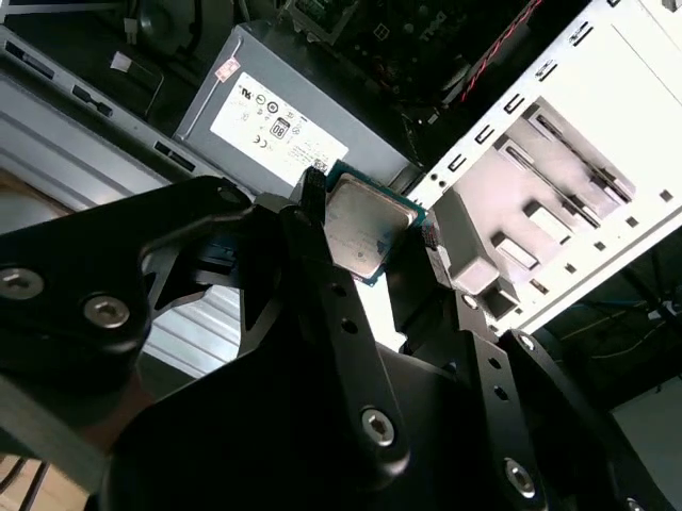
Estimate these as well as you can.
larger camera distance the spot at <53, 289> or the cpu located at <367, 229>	the cpu located at <367, 229>
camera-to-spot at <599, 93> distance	39.4 centimetres
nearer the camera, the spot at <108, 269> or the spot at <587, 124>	the spot at <108, 269>
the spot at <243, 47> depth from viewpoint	23.8 centimetres
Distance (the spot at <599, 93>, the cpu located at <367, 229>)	36.9 centimetres
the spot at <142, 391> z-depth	6.6 centimetres
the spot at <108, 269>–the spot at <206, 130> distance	21.2 centimetres
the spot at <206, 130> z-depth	26.3 centimetres
